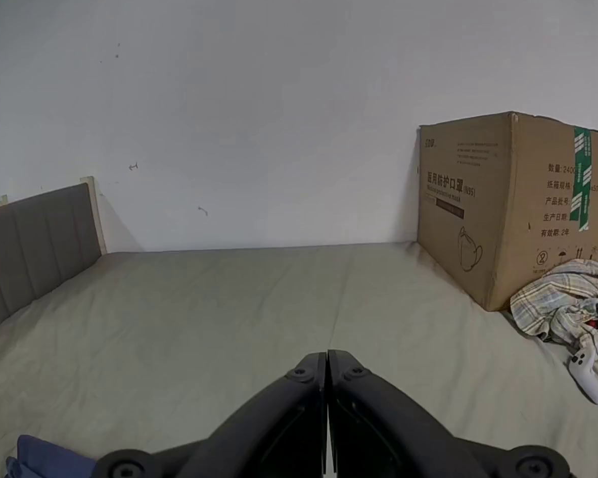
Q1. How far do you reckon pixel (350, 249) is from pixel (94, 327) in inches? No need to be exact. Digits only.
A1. 36

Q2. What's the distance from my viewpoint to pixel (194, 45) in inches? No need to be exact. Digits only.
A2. 39

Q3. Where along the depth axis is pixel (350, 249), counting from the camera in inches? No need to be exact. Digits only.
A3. 44

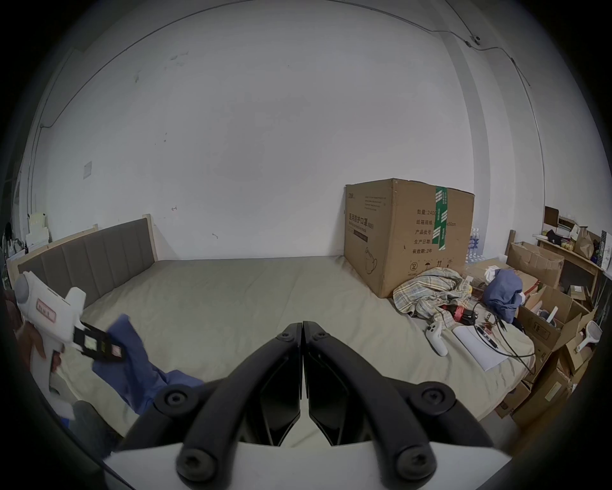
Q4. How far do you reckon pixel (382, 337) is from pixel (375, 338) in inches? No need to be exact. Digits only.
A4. 1

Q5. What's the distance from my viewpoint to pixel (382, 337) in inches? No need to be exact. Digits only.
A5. 19

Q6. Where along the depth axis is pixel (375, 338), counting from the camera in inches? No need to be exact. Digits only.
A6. 19

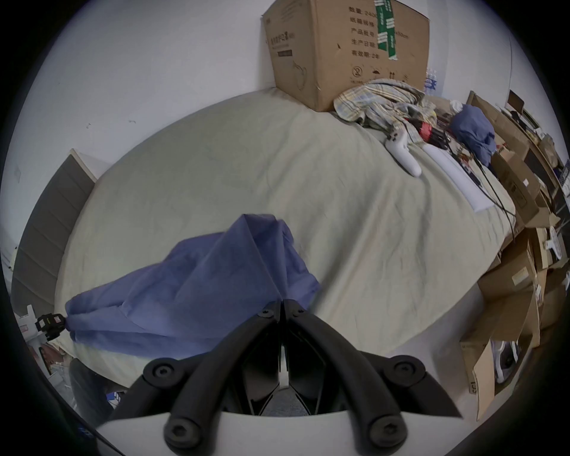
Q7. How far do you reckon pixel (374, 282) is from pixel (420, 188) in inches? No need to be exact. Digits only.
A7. 8

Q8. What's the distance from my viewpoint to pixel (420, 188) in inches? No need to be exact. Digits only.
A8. 10

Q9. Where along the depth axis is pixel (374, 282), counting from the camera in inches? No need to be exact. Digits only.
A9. 7

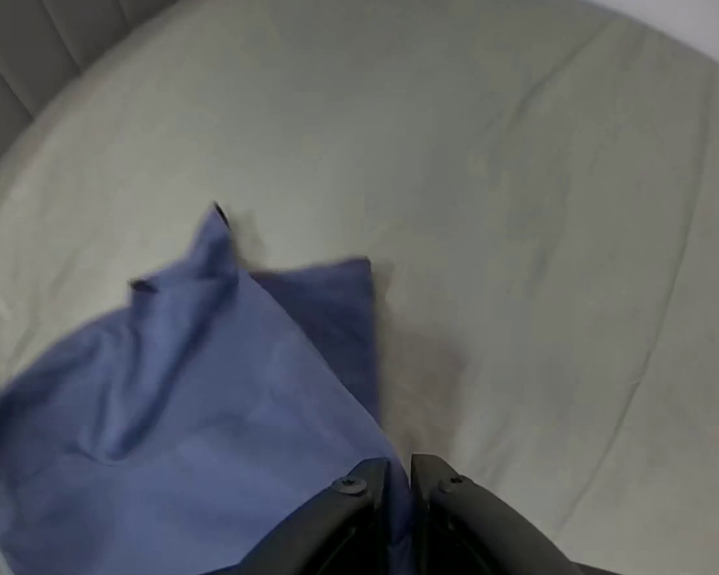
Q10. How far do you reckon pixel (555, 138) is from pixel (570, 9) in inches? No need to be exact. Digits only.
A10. 16

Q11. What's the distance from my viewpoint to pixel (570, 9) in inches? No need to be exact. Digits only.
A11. 18

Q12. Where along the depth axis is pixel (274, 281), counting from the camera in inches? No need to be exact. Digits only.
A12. 11

